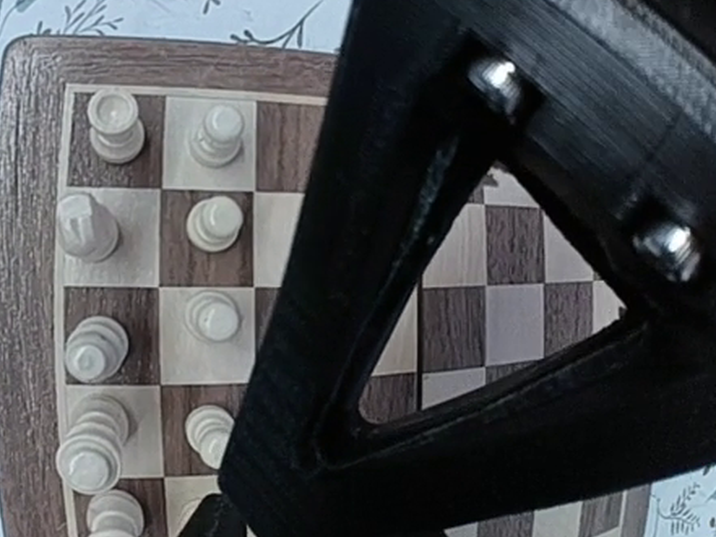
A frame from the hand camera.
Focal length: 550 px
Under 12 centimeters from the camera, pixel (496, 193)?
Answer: no
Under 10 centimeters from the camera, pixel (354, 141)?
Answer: yes
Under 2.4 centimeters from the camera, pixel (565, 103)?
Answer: no
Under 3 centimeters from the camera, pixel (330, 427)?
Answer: no
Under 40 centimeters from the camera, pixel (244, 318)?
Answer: yes
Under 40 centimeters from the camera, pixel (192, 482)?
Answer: yes
